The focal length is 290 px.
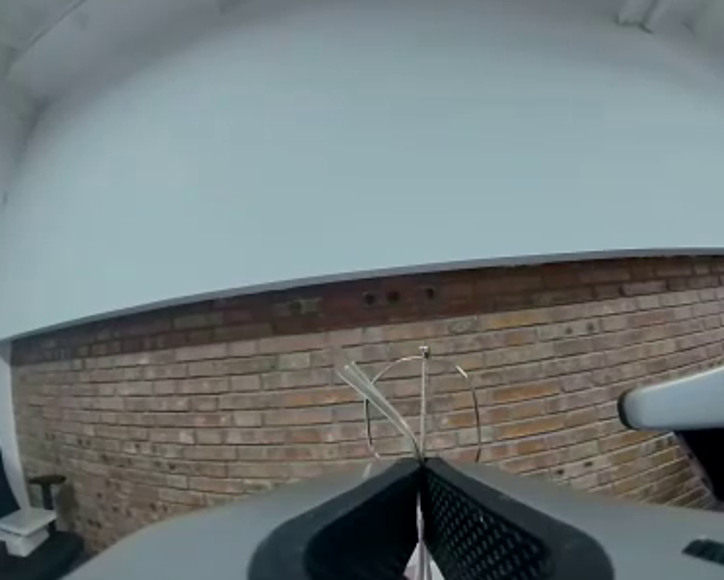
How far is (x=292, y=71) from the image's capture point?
1.021 metres

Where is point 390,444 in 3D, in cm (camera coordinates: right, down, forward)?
(7.6, 47.6, 83.0)

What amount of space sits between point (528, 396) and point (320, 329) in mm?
699

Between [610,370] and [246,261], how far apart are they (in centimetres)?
123.0

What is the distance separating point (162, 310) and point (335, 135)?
0.896 m

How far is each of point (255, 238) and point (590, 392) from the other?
1178 mm

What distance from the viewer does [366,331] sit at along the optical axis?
91.7 centimetres

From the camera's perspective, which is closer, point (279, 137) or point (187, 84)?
point (279, 137)

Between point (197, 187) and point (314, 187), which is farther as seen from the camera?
point (197, 187)

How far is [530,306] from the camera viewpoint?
84.4 centimetres

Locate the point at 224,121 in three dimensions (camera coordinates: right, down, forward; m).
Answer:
(-0.530, -0.632, 1.024)

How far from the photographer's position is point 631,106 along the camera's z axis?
75.3 centimetres

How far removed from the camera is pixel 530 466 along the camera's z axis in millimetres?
733

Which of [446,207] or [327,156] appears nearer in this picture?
[446,207]

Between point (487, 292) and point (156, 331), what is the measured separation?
47.86 inches

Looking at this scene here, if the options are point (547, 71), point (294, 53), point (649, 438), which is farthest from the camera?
point (294, 53)

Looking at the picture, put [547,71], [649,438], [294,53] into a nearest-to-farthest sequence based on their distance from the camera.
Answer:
[649,438], [547,71], [294,53]

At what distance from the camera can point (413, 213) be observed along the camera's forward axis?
0.823 metres

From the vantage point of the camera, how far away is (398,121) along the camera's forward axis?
2.922 ft

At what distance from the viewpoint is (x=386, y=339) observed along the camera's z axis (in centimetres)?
90.1

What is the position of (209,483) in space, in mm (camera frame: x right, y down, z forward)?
(-575, 673, 899)

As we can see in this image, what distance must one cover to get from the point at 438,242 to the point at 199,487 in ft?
3.881

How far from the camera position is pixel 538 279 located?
2.814 ft
